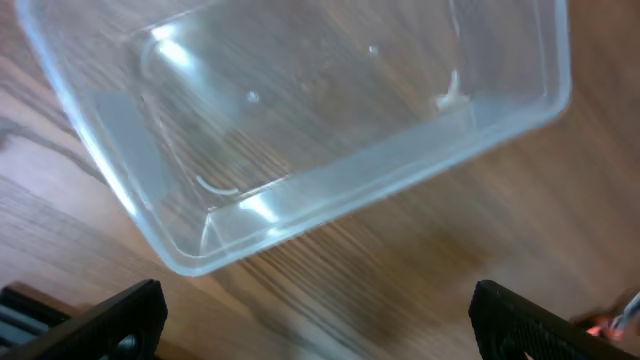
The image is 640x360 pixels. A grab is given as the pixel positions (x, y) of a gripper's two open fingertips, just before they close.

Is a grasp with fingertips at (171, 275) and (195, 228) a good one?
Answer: Yes

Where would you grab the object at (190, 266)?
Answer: [[160, 265], [177, 232]]

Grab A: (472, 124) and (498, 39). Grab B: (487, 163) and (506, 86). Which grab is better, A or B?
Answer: B

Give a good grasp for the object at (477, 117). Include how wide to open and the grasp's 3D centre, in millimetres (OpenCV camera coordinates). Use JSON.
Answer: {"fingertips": [[493, 99], [514, 138]], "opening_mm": 41, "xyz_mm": [154, -51, 269]}

